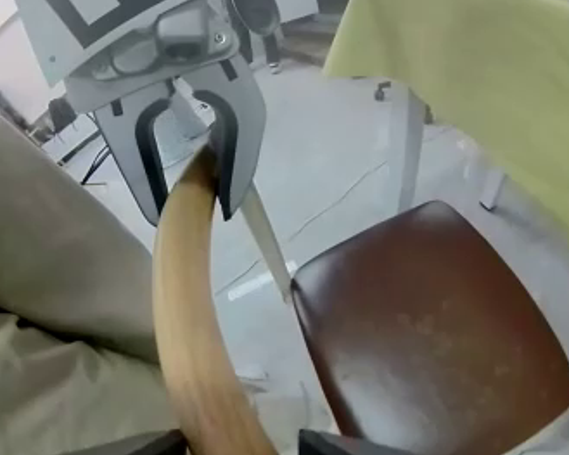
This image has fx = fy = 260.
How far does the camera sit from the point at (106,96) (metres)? about 0.131 metres
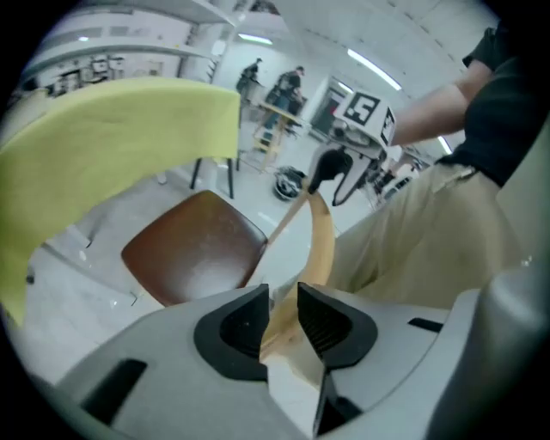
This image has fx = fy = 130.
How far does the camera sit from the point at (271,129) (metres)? about 3.181 metres
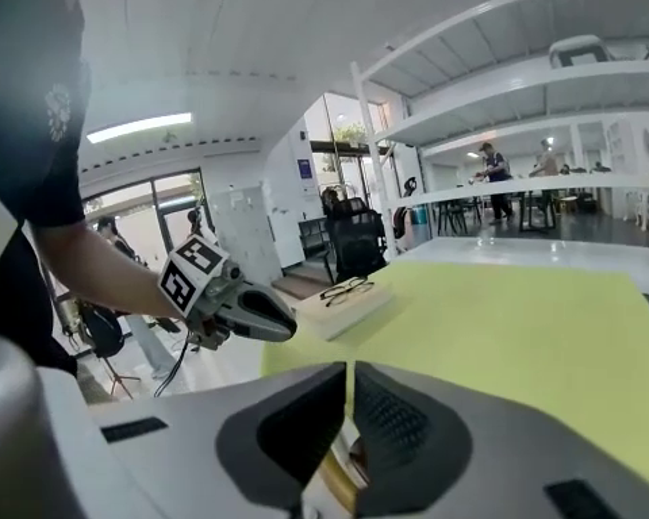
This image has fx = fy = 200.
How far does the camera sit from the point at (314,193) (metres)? about 4.849 metres
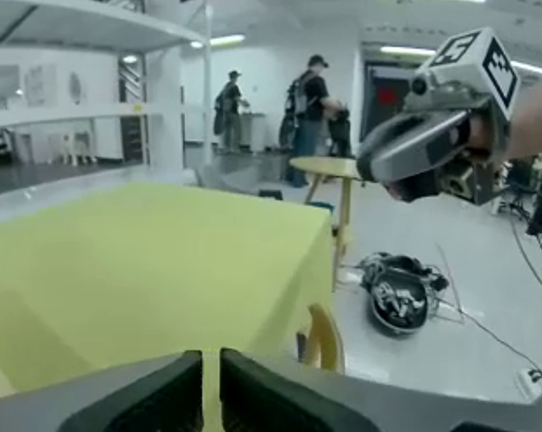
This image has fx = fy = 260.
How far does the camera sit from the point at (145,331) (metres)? about 0.225 metres
